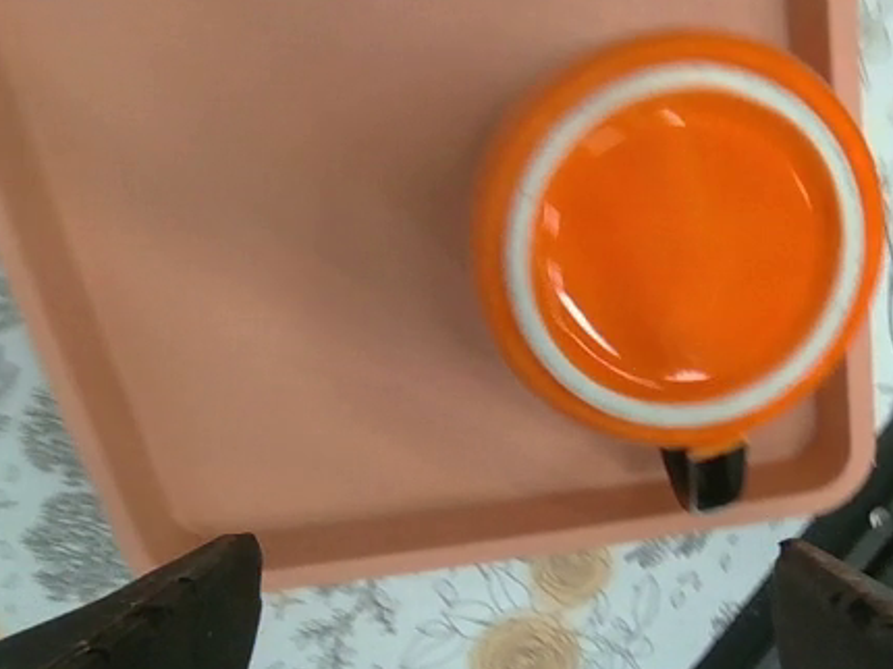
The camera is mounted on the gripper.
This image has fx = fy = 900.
Prompt: Between the mug and the image centre, which has the larger pixel x-coordinate, the centre or the object?
1. the centre
2. the object
Response: 2

Prompt: If an object sitting exactly at the photo's centre swapped places with the mug, which way would the mug move, left or right?
1. right
2. left
Response: 2

Prompt: Which image half, left or right, should the arm drop a lid in so it shares a side with the part of the tray at pixel (223, 96)?
1. left
2. right
Response: 1

